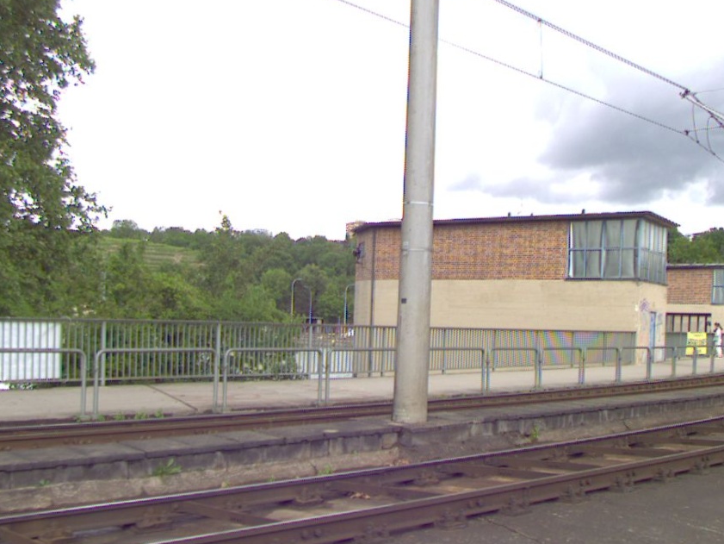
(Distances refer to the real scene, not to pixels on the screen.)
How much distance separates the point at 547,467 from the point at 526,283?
88.5 feet

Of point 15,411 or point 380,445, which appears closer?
point 380,445

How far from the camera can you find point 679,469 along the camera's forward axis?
8010 mm

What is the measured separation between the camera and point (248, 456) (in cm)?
797

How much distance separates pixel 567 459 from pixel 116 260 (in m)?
11.2

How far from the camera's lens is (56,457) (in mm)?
6809

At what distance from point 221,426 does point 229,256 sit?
993cm

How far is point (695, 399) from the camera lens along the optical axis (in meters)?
14.7

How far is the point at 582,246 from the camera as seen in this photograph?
1338 inches

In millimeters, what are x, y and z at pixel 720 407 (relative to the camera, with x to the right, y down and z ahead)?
(6273, 2295, 15355)

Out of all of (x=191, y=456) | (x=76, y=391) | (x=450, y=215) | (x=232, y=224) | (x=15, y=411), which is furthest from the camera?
(x=450, y=215)

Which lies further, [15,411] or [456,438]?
[15,411]

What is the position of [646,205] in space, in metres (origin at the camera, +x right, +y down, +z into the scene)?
(10.42, -2.30, 32.44)

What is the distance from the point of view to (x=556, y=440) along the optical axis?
30.6 feet

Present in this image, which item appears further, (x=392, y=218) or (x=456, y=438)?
(x=392, y=218)

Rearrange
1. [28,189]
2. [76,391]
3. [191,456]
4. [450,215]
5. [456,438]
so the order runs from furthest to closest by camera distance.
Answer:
[450,215]
[28,189]
[76,391]
[456,438]
[191,456]

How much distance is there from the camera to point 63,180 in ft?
101

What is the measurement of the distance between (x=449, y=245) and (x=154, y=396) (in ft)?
80.0

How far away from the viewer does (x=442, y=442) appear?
9.47 m

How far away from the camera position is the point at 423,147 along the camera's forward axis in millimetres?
9931

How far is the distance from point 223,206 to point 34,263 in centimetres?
1298

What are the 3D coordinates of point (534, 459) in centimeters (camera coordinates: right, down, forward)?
(164, 172, 820)

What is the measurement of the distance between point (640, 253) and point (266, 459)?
89.4ft
